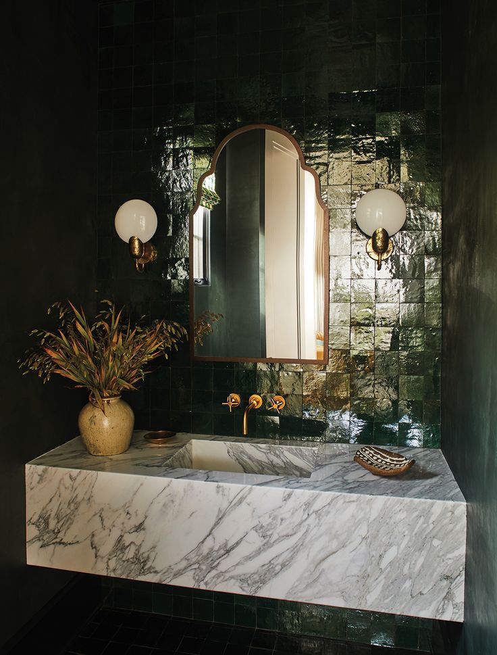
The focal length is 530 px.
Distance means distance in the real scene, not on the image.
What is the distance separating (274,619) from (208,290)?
1.53 meters

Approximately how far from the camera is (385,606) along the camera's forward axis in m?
1.80

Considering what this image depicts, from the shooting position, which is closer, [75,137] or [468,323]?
[468,323]

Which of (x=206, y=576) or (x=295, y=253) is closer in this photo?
(x=206, y=576)

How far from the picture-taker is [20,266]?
2.07m

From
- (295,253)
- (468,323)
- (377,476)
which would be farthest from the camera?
(295,253)

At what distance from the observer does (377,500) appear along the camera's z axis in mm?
1807

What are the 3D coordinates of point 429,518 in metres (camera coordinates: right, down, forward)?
(0.60, 0.63, 1.77)

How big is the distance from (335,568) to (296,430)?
0.69 m

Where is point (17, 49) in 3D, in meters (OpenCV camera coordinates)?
(-0.88, -1.06, 2.04)

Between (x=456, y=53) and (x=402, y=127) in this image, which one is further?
(x=402, y=127)

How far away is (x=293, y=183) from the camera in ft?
7.79

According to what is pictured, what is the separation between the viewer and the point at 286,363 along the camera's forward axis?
2418mm

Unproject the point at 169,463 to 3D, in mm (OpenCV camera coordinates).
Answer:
(-324, 555, 2186)

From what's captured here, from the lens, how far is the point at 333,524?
185 centimetres

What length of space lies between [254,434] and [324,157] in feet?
4.22

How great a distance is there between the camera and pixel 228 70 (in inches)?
96.9

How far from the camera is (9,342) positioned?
2002 mm

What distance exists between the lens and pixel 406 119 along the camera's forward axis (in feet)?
7.51

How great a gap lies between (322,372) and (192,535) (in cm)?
89

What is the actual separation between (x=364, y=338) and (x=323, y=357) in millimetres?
198

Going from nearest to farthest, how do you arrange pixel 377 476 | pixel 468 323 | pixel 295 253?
pixel 468 323 → pixel 377 476 → pixel 295 253

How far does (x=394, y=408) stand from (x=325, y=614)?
962 mm
